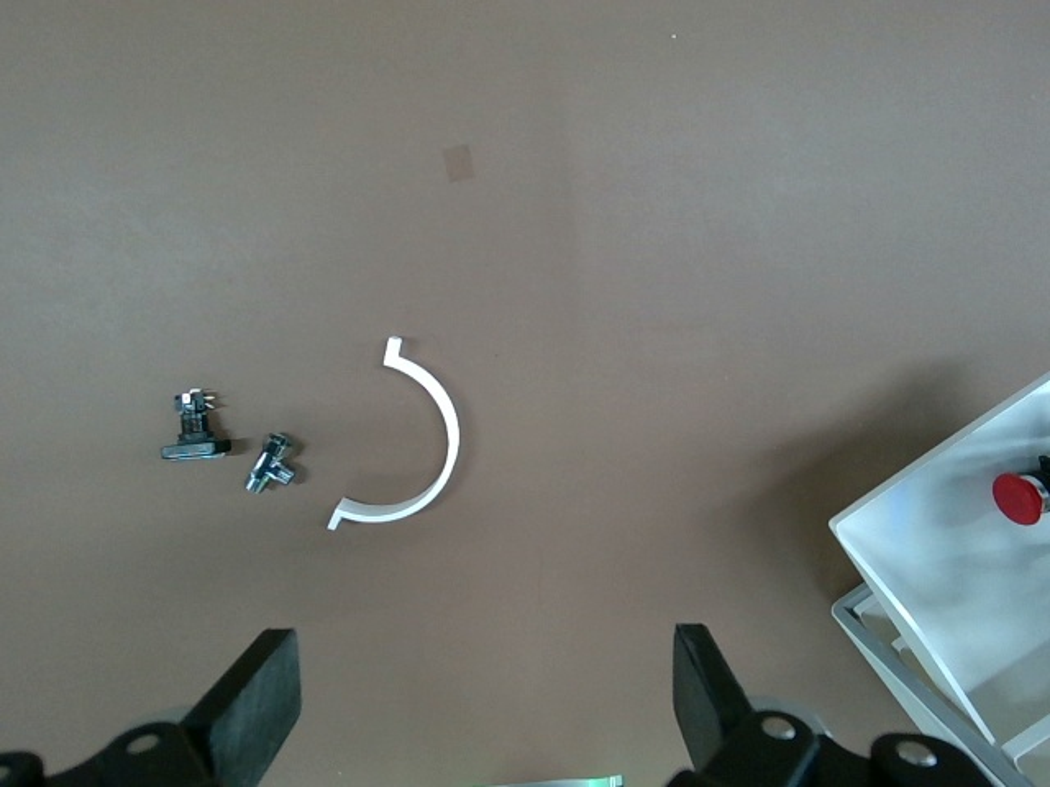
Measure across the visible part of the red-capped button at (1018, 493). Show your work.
Real size ≈ 3.8 cm
Edges: (1018, 474), (1018, 522)
Apparent size = 522 - 474 = 48 px
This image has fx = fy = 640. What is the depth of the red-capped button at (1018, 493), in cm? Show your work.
Depth = focal length · real size / apparent size = 640 · 3.8 / 48 = 50.7 cm
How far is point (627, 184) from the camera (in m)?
0.568
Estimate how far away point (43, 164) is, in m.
0.561
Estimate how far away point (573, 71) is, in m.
0.550
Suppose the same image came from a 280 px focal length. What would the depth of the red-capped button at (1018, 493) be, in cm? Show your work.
Depth = focal length · real size / apparent size = 280 · 3.8 / 48 = 22.2 cm
